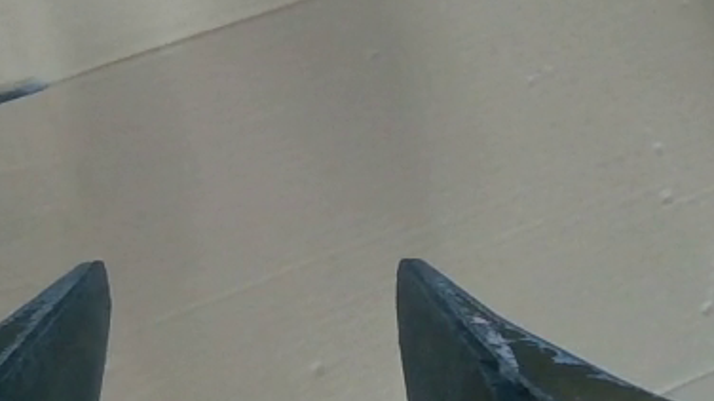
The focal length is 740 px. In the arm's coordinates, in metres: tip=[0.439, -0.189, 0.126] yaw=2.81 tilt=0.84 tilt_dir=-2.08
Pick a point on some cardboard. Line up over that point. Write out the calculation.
Cardboard: pixel (523, 86)
Where the gripper would land: (186, 221)
Offset right in the picture ≈ 0.125 m
Offset up in the picture ≈ 0.046 m
Picture right, in the arm's axes = (cos(yaw), sin(yaw)) = (cos(2.81), sin(2.81)) = (-0.946, 0.326)
Picture up, in the arm's axes = (-sin(yaw), cos(yaw)) = (-0.326, -0.946)
Move = offset right · picture right + offset up · picture up = 0.125 · (-0.946, 0.326) + 0.046 · (-0.326, -0.946) = (-0.133, -0.003) m
New position = tip + move = (0.439, -0.189) + (-0.133, -0.003) = (0.306, -0.192) m
Length of the move = √((-0.133)² + (-0.003)²) = 0.133 m
Lined up before moving (within 0.02 m)? 0.133 ≥ 0.02, so no
